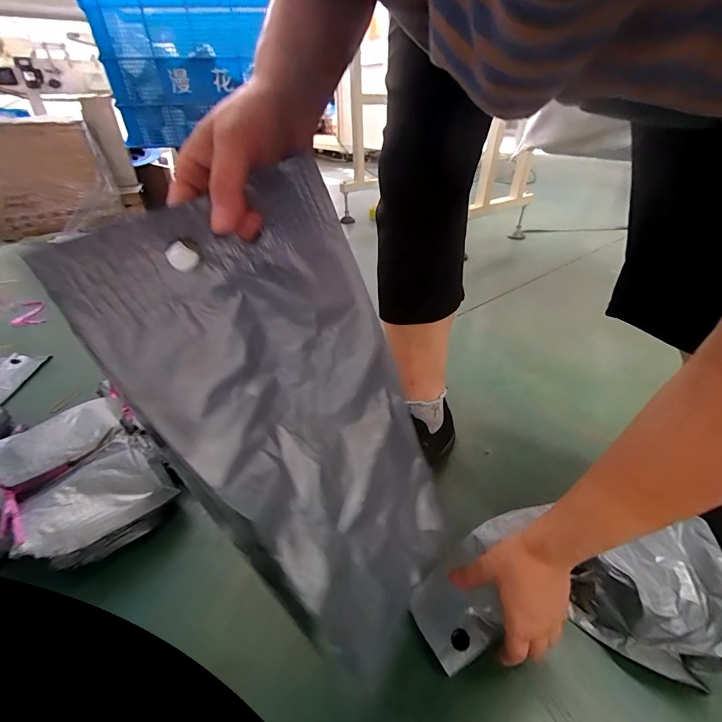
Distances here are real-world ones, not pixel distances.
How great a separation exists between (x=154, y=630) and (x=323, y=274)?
1.487 feet

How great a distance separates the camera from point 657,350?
0.770 m

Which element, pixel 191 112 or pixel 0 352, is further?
pixel 191 112

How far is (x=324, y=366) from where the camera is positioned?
0.959 ft

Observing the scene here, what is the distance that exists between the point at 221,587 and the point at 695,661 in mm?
506

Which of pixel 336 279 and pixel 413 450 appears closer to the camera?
pixel 336 279

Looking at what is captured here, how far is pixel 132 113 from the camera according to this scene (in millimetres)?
1509

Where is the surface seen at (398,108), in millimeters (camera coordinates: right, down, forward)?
(39, -262, 380)

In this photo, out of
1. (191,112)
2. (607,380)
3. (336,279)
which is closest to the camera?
(336,279)

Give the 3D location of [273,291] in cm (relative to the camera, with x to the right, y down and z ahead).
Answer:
(-6.0, -4.8, 25.4)

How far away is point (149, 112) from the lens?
1.523 m

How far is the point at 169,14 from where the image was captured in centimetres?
139.3

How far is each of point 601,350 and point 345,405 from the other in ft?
2.645

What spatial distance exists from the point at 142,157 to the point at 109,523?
7.500ft

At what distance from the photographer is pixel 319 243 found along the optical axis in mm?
272

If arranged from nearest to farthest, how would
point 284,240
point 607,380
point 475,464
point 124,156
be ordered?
point 284,240 → point 475,464 → point 607,380 → point 124,156

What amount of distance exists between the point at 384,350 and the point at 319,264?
0.315 ft

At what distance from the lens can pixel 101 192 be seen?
1739 millimetres

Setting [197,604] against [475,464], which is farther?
[475,464]

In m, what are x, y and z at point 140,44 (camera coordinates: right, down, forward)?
(-0.857, -1.235, 1.426)

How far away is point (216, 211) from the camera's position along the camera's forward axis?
21.9 cm

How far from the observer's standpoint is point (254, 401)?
25.4cm

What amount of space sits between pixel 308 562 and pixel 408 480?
0.459 ft
